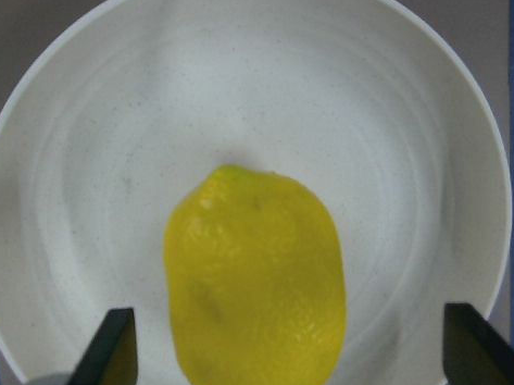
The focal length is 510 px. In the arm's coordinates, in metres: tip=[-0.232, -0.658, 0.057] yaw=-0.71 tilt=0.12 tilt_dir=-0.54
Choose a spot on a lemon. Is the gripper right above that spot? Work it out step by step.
Lemon: pixel (254, 268)
Where the gripper would land: (286, 316)
Error right in the image: about -0.011 m
Error up in the image: about 0.021 m
Image right, in the arm's axes = (cos(yaw), sin(yaw)) = (cos(-0.71), sin(-0.71)) = (0.758, -0.652)
Image up, in the arm's axes = (-sin(yaw), cos(yaw)) = (0.652, 0.758)
Move = error right * image right + error up * image up = -0.011 * (0.758, -0.652) + 0.021 * (0.652, 0.758) = (0.005, 0.023) m
New position = tip + move = (-0.232, -0.658) + (0.005, 0.023) = (-0.227, -0.635) m
Length of the move = sqrt(0.005^2 + 0.023^2) = 0.024 m
Lined up (within 0.02 m)? 0.024 >= 0.02, so no
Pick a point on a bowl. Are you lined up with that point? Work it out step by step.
Bowl: pixel (286, 69)
Where the gripper would land: (286, 316)
Error right in the image: about 0.010 m
Error up in the image: about 0.079 m
Image right, in the arm's axes = (cos(yaw), sin(yaw)) = (cos(-0.71), sin(-0.71)) = (0.758, -0.652)
Image up, in the arm's axes = (-sin(yaw), cos(yaw)) = (0.652, 0.758)
Move = error right * image right + error up * image up = 0.010 * (0.758, -0.652) + 0.079 * (0.652, 0.758) = (0.059, 0.053) m
New position = tip + move = (-0.232, -0.658) + (0.059, 0.053) = (-0.173, -0.605) m
Length of the move = sqrt(0.059^2 + 0.053^2) = 0.079 m
Lined up (within 0.02 m)? 0.079 >= 0.02, so no
